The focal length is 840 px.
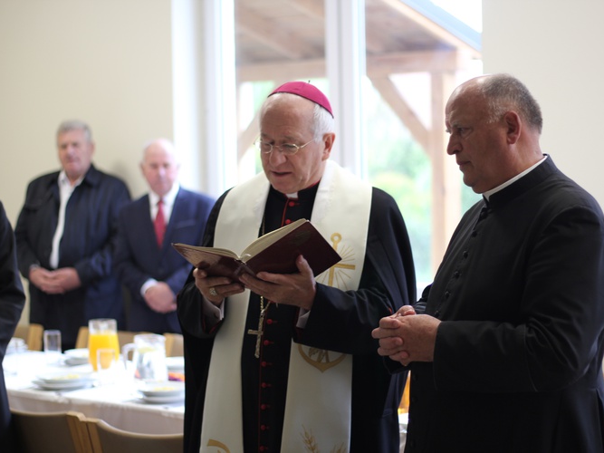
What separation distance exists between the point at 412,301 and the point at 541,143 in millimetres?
2107

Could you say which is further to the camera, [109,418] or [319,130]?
[109,418]

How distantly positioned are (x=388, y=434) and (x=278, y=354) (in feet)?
1.41

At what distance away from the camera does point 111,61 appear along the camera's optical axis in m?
6.69

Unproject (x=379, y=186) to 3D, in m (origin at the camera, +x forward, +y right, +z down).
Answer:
(5.95, 0.55, -0.28)

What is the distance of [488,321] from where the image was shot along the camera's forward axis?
2.05 m

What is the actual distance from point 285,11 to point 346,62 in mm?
713

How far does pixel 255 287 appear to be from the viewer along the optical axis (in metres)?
2.38

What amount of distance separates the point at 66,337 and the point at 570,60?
4.03 metres

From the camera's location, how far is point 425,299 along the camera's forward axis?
8.40 feet

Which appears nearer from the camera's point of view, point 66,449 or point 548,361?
point 548,361

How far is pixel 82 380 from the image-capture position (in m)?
3.89

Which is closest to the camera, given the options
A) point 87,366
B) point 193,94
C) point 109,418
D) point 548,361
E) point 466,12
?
point 548,361

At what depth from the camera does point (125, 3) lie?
6567mm

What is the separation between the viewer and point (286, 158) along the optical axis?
8.72ft

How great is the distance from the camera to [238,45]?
6567 millimetres

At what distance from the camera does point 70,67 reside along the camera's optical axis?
6.96 m

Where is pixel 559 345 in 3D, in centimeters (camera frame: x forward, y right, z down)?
(187, 57, 26)

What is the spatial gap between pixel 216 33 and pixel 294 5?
0.72 m

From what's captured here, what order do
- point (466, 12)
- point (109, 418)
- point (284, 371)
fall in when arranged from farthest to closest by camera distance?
point (466, 12) → point (109, 418) → point (284, 371)

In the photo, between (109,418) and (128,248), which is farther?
(128,248)

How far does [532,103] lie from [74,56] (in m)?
5.49

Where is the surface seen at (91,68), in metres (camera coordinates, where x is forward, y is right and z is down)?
(6.82, -1.70, -1.28)
